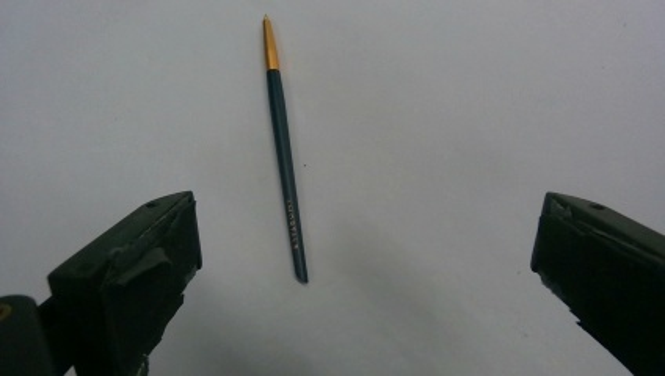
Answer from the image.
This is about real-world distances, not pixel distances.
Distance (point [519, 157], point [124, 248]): 182 millimetres
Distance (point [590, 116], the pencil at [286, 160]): 170 millimetres
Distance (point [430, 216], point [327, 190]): 52 millimetres
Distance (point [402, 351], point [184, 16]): 213 millimetres
